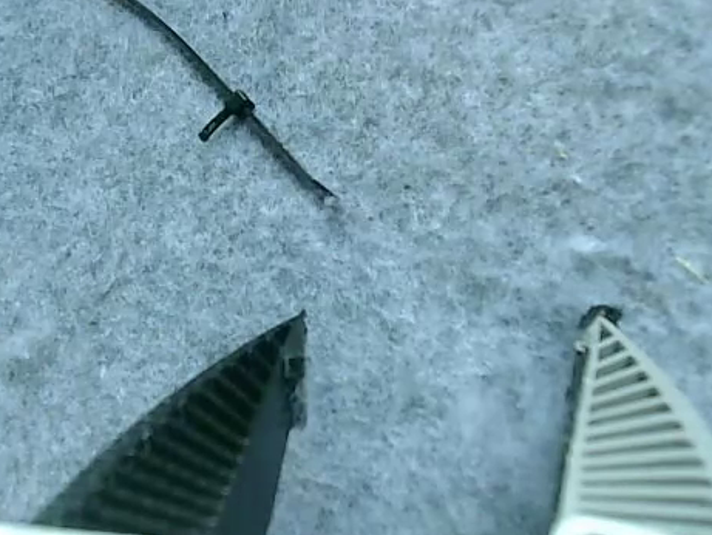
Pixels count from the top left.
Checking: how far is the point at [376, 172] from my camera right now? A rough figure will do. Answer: 143 mm.
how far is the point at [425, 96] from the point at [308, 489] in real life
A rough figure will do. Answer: 81 mm.
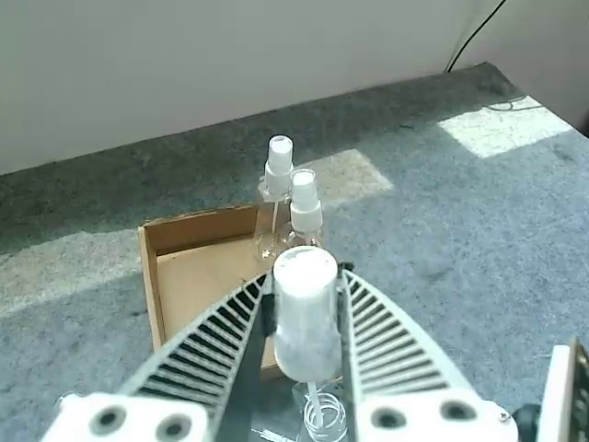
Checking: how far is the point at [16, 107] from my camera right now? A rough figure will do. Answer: 402 mm.
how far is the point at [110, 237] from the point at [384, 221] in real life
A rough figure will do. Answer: 285 mm.
